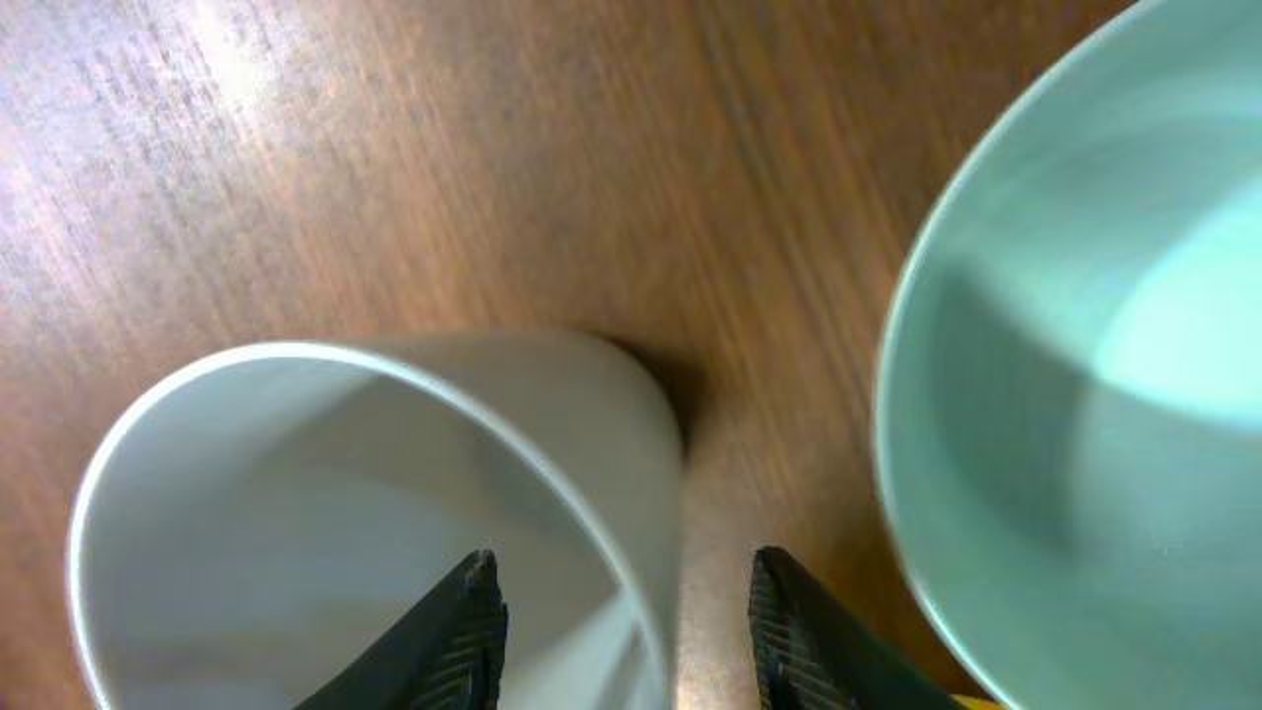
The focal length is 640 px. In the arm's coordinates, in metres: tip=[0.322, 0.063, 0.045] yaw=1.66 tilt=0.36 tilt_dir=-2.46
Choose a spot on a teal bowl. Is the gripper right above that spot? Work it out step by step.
Teal bowl: at (1071, 377)
Where the gripper would land: (679, 463)
Offset right in the picture ~ 0.080 m
Offset up in the picture ~ 0.025 m
Picture right, in the arm's axes = (cos(yaw), sin(yaw)) = (cos(1.66), sin(1.66)) = (-0.089, 0.996)
Picture up, in the arm's axes = (-sin(yaw), cos(yaw)) = (-0.996, -0.089)
Move = offset right * picture right + offset up * picture up = 0.080 * (-0.089, 0.996) + 0.025 * (-0.996, -0.089) = (-0.032, 0.077) m
Target = tip + move = (0.322, 0.063) + (-0.032, 0.077) = (0.290, 0.140) m
Distance to move = sqrt((-0.032)**2 + 0.077**2) = 0.083 m
Lined up (within 0.02 m)? 0.083 >= 0.02, so no
